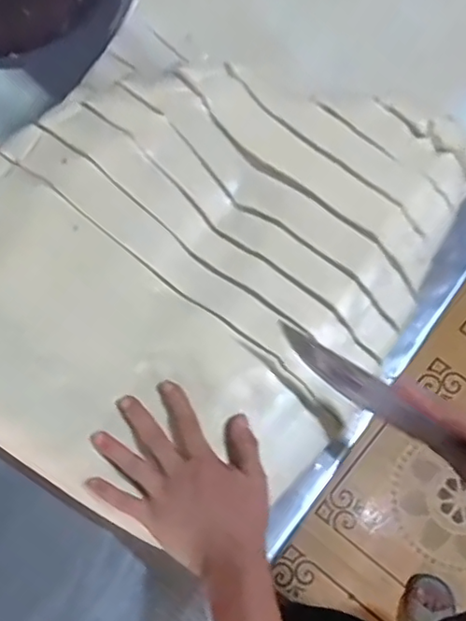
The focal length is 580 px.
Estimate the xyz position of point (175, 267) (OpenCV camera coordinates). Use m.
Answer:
(-0.059, -0.038, 0.608)

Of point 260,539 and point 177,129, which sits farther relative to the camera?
point 177,129

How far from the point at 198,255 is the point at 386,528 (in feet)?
3.18

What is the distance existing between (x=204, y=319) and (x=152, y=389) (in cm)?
8.7

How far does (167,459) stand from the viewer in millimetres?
513

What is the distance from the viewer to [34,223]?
0.62m

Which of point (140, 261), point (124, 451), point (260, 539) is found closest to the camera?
point (260, 539)

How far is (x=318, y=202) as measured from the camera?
632 mm

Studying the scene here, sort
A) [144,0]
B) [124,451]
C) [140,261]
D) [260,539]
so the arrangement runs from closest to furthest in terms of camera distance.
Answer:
[260,539]
[124,451]
[140,261]
[144,0]

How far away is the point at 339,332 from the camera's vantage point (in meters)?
0.58

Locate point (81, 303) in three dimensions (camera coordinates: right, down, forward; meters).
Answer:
(-0.156, -0.002, 0.604)

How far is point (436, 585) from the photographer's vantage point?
122.8 centimetres

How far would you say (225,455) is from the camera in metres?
0.53

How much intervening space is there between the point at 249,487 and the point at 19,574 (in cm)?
24.8

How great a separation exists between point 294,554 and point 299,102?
98.7 cm

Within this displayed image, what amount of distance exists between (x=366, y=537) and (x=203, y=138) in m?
1.01

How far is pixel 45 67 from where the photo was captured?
74.4 cm

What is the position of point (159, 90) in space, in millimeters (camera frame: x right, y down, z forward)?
(-78, -222, 657)

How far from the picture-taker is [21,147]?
0.63 m

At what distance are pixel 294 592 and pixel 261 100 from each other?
1030 millimetres

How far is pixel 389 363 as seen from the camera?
61.4 centimetres

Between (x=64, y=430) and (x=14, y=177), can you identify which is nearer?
(x=64, y=430)
